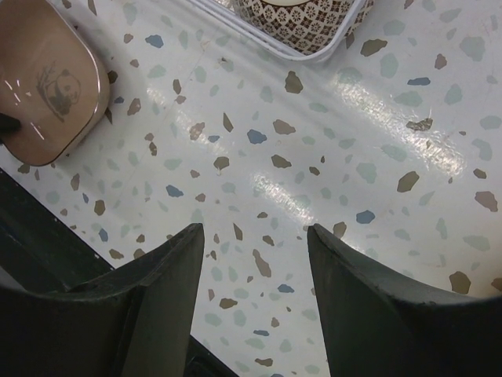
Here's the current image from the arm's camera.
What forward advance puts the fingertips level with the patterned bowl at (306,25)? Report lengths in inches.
5.4 inches
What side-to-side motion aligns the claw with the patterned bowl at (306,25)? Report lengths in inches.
1.4 inches right
